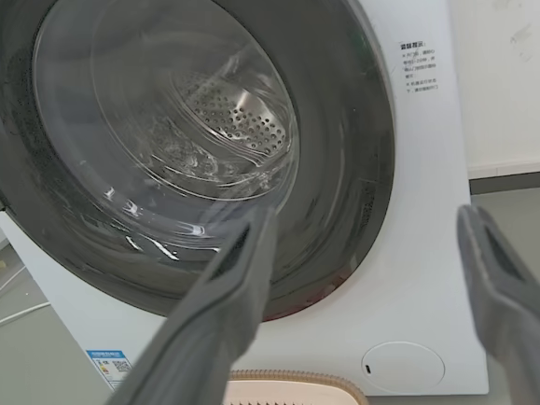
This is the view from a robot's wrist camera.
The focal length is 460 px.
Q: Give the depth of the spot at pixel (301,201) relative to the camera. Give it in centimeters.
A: 48.4 centimeters
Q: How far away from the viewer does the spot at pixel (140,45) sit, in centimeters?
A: 51.7 centimeters
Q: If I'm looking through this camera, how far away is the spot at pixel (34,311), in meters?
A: 1.259 meters
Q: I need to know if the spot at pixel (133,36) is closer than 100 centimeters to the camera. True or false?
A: true
